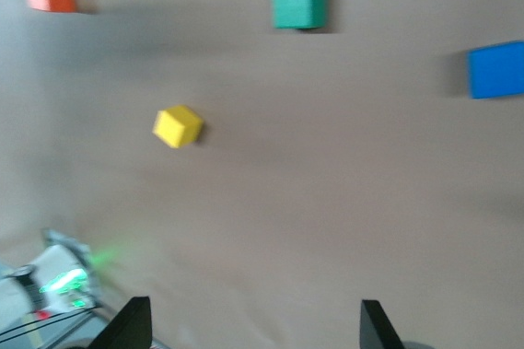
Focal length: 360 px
Find the left/right offset of the blue cube seen at column 498, row 67 relative to the tips of the gripper.

Right by 8.9 inches

Find the left/right offset of the green cube seen at column 300, row 5 relative to the tips of the gripper.

Right by 1.3 inches

If the end effector travels 6 inches straight along where it's pointed, does it stop short of the green cube seen at column 300, row 5?

Yes

How far is the blue cube seen at column 498, row 67 beyond where the jaws currently end, along the gripper axis?

8.0 inches

by how far is the green cube seen at column 300, row 5 above or below the gripper axis in the wrist cam image

Up by 9.1 inches

